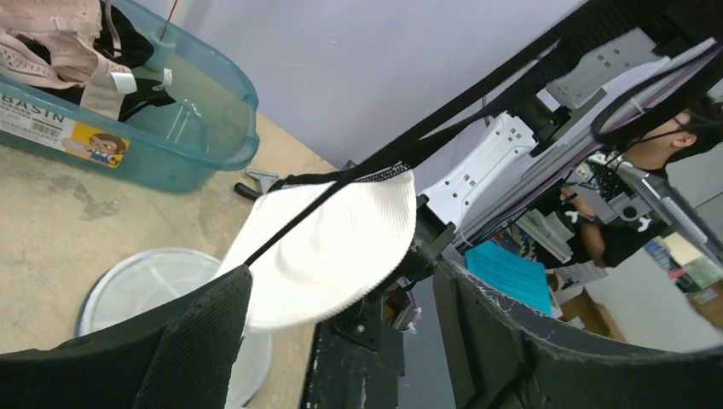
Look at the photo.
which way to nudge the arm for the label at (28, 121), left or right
Confirmed: left.
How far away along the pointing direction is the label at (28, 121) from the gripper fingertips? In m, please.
Around 0.171 meters to go.
